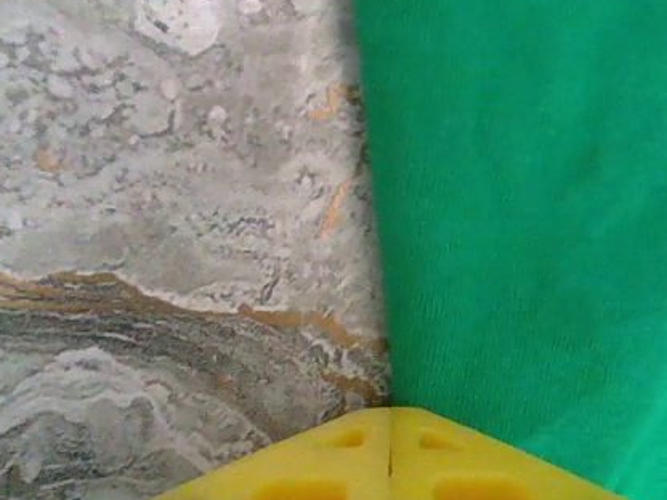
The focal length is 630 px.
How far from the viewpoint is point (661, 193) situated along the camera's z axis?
0.088 meters

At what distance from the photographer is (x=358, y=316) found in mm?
91

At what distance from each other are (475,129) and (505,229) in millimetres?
15

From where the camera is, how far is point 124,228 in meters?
0.081

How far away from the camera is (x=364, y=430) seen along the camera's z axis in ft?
0.275

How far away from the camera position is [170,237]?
0.083 meters

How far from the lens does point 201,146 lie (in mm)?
81

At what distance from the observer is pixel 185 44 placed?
0.257ft

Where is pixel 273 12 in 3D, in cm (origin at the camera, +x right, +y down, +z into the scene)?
(-0.8, -3.1, 8.0)

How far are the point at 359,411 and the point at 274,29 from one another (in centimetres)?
5.3

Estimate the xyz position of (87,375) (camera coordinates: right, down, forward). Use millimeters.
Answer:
(-31, 16, 84)

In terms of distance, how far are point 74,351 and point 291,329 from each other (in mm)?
28

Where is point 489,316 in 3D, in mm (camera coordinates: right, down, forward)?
(22, 9, 88)

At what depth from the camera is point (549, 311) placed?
3.50 inches

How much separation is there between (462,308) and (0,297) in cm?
5.9

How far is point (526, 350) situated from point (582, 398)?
12 millimetres

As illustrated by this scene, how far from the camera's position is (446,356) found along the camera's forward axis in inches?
3.54

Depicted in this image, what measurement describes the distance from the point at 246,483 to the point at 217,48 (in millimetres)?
52
